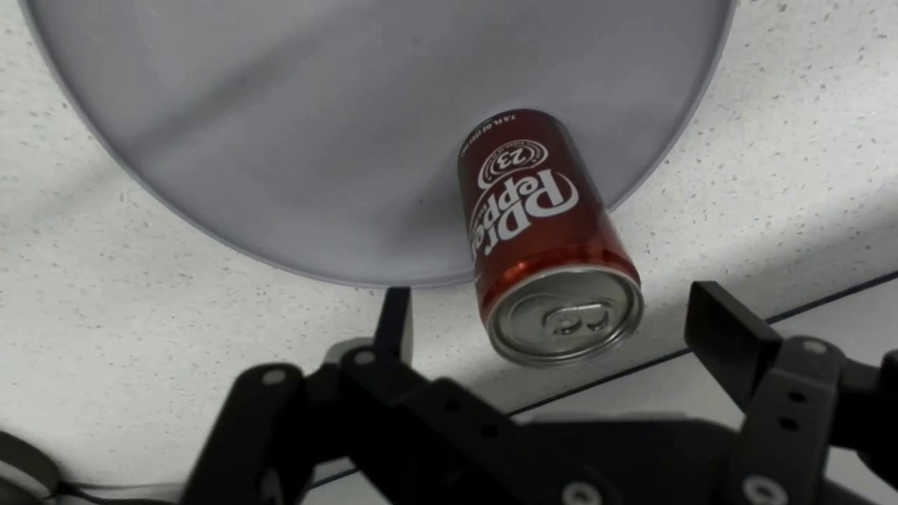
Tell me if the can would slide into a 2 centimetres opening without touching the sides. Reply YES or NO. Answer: NO
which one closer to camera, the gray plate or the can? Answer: the can
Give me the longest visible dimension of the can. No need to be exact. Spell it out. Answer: eleven centimetres
